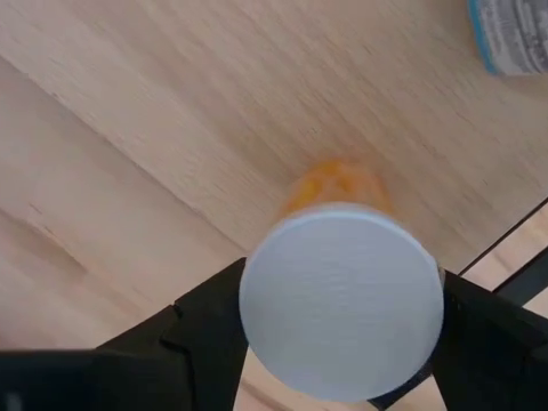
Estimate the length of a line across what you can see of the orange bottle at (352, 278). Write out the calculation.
Physical span ≈ 4.3 cm
Opposite edges: (251, 348), (413, 237)
Span in pixels = √((413 - 251)² + (348 - 237)²) = 196 px
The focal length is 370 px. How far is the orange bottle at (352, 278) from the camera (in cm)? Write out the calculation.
Distance from the camera = focal length · physical span / span in pixels = 370 · 4.3 / 196 = 8.1 cm
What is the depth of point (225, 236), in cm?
16.0
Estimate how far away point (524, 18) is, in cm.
9.5
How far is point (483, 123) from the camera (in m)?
0.138
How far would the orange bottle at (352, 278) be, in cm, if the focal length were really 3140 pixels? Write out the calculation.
Distance from the camera = focal length · physical span / span in pixels = 3140 · 4.3 / 196 = 68.9 cm
